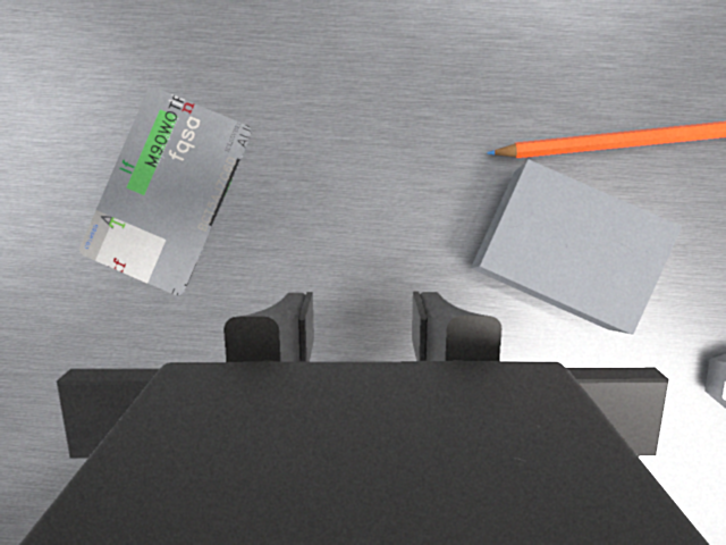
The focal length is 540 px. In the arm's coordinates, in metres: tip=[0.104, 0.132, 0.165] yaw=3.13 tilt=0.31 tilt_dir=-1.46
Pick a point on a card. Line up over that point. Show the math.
Card: at (166, 191)
Where the gripper would land: (371, 305)
Error right in the picture ≈ -0.096 m
Error up in the picture ≈ 0.054 m
Picture right, in the arm's axes = (cos(yaw), sin(yaw)) = (cos(3.13), sin(3.13)) = (-1.000, 0.012)
Picture up, in the arm's axes = (-sin(yaw), cos(yaw)) = (-0.012, -1.000)
Move = error right × picture right + error up × picture up = -0.096 × (-1.000, 0.012) + 0.054 × (-0.012, -1.000) = (0.095, -0.055) m
Goal = tip + move = (0.104, 0.132) + (0.095, -0.055) = (0.199, 0.077) m
Distance to move = √(0.095² + (-0.055)²) = 0.110 m
Lined up to begin with (within 0.02 m)? 0.110 ≥ 0.02, so no
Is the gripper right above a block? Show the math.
Block: at (576, 248)
Where the gripper would land: (371, 305)
Error right in the picture ≈ 0.085 m
Error up in the picture ≈ 0.024 m
Picture right, in the arm's axes = (cos(yaw), sin(yaw)) = (cos(3.13), sin(3.13)) = (-1.000, 0.012)
Picture up, in the arm's axes = (-sin(yaw), cos(yaw)) = (-0.012, -1.000)
Move = error right × picture right + error up × picture up = 0.085 × (-1.000, 0.012) + 0.024 × (-0.012, -1.000) = (-0.085, -0.023) m
Goal = tip + move = (0.104, 0.132) + (-0.085, -0.023) = (0.019, 0.109) m
Distance to move = √((-0.085)² + (-0.023)²) = 0.088 m
Lined up (within 0.02 m)? 0.088 ≥ 0.02, so no
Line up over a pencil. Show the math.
Pencil: at (614, 140)
Where the gripper would land: (371, 305)
Error right in the picture ≈ 0.108 m
Error up in the picture ≈ 0.073 m
Picture right, in the arm's axes = (cos(yaw), sin(yaw)) = (cos(3.13), sin(3.13)) = (-1.000, 0.012)
Picture up, in the arm's axes = (-sin(yaw), cos(yaw)) = (-0.012, -1.000)
Move = error right × picture right + error up × picture up = 0.108 × (-1.000, 0.012) + 0.073 × (-0.012, -1.000) = (-0.109, -0.072) m
Goal = tip + move = (0.104, 0.132) + (-0.109, -0.072) = (-0.005, 0.060) m
Distance to move = √((-0.109)² + (-0.072)²) = 0.131 m
Lined up to begin with (within 0.02 m)? 0.131 ≥ 0.02, so no
